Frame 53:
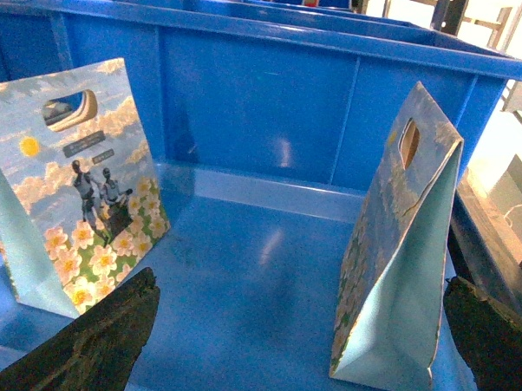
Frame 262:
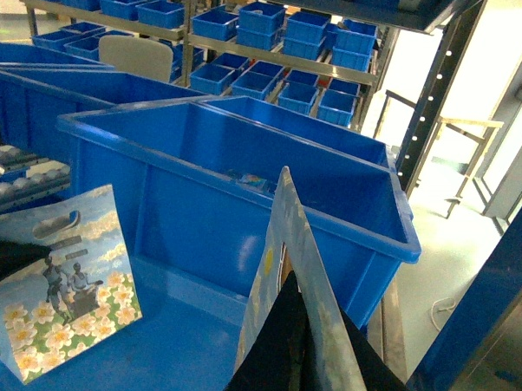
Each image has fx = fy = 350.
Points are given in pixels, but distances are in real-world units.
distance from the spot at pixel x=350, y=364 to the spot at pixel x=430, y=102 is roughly eighty-five centimetres
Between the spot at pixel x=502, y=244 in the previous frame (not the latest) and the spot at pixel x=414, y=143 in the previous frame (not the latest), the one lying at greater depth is the spot at pixel x=502, y=244 in the previous frame (not the latest).
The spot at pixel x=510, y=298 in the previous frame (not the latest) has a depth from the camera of twenty-five centimetres.
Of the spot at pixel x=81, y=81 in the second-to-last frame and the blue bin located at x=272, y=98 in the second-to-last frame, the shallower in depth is the spot at pixel x=81, y=81 in the second-to-last frame.
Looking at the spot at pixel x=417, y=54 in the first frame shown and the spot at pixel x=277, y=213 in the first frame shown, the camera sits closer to the spot at pixel x=417, y=54 in the first frame shown.
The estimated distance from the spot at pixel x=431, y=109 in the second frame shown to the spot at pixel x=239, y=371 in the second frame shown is eighty-six centimetres.
